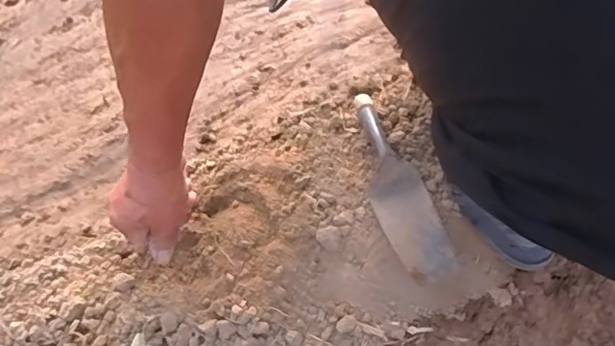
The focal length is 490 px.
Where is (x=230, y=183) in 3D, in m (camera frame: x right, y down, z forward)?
(-0.097, 0.015, 0.648)

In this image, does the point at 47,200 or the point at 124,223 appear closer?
the point at 124,223

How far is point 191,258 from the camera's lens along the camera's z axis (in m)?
0.64

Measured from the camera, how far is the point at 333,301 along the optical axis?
563mm

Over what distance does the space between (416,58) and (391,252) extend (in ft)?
0.99

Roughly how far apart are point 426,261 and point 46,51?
749mm

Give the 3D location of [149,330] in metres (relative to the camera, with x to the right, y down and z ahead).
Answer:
(-0.176, 0.179, 0.565)

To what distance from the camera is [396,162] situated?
0.58 meters

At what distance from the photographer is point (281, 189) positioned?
2.012 feet

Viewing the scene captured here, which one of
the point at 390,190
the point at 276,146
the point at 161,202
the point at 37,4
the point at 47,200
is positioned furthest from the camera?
the point at 37,4

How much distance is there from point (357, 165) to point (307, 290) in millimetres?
171

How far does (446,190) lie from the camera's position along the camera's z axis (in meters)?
0.57

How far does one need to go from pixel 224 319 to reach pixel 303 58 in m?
0.42

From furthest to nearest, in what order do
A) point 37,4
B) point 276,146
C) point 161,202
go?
point 37,4 → point 276,146 → point 161,202

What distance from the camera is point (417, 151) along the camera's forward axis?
61.3 cm

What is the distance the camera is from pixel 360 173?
61.8cm

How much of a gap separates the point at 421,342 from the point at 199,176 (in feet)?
1.18

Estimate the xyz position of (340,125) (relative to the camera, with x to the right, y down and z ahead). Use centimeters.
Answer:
(4.7, -6.3, 67.0)

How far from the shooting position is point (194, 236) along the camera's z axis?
0.65 meters

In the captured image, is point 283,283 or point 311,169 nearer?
point 283,283

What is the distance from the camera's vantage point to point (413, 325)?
552 mm

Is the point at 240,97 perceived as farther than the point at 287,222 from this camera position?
Yes
